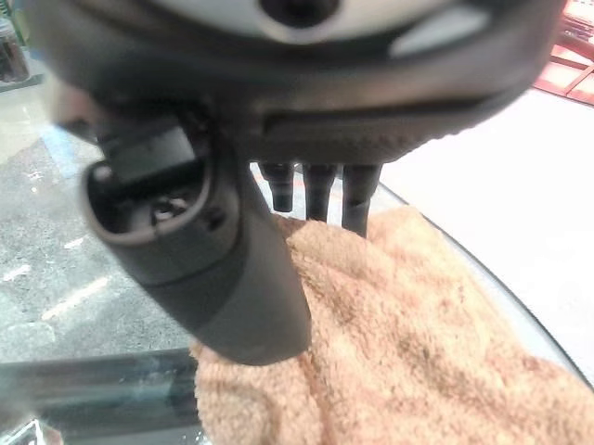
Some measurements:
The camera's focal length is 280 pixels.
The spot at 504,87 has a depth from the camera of 49mm.
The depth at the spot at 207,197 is 53mm.
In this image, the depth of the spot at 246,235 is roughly 63mm.
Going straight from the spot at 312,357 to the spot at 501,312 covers 92mm.
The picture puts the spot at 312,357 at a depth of 105mm.
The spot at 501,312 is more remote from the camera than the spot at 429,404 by 26mm.
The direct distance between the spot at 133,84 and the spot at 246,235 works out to 35mm.
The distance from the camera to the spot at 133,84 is 49mm.
